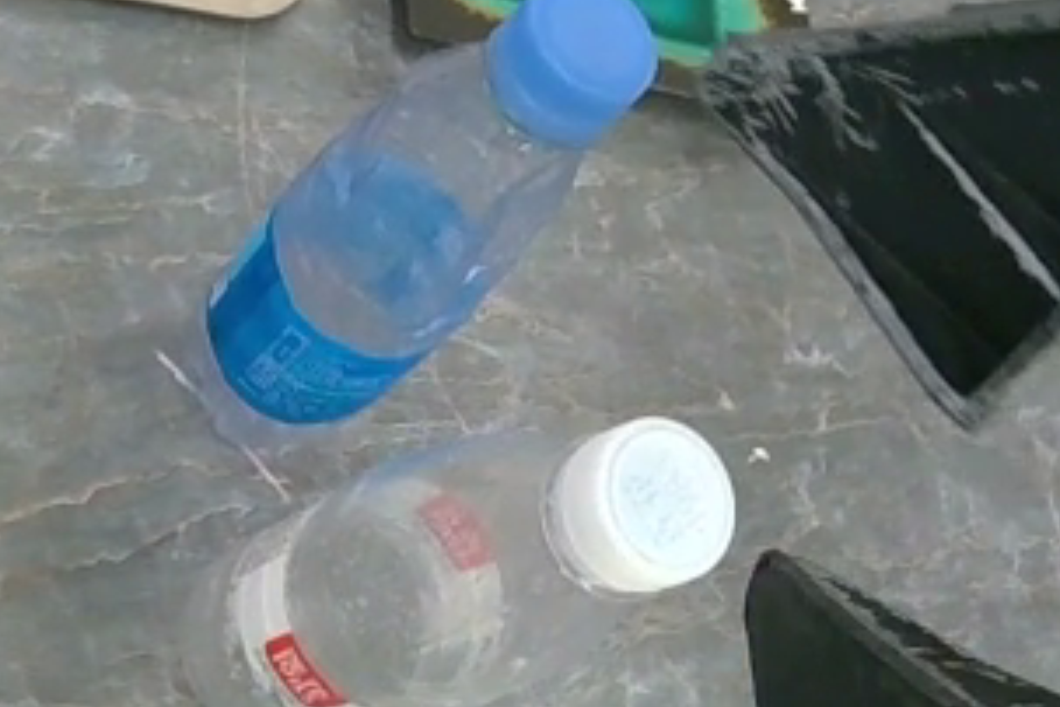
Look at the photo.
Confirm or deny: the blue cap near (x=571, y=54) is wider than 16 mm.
Yes
